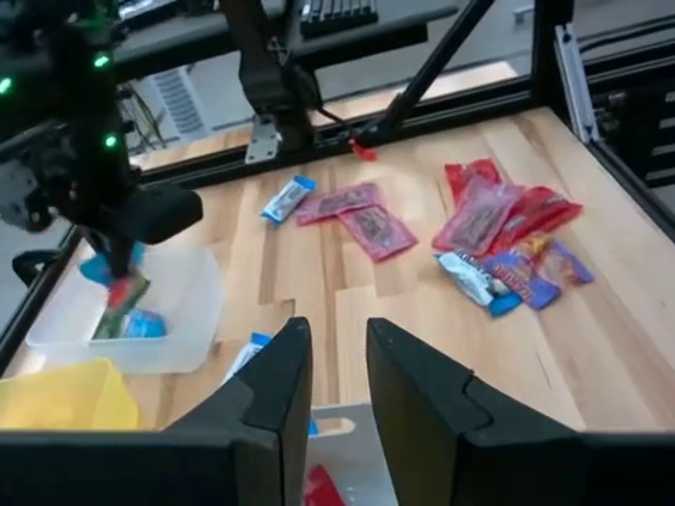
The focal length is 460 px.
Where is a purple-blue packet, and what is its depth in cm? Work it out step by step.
Position in the image: (508, 266)
Edge pixels: (495, 255), (552, 301)
Apparent size = √((552 - 495)² + (301 - 255)²) = 73 px
Real size ≈ 6.7 cm
Depth = focal length × real size / apparent size = 460 × 6.7 / 73 = 42.2 cm
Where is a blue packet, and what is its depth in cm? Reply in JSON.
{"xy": [298, 189], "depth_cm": 62.6}
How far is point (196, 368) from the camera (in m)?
0.46
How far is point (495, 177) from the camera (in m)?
0.54
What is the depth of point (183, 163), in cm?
77.9
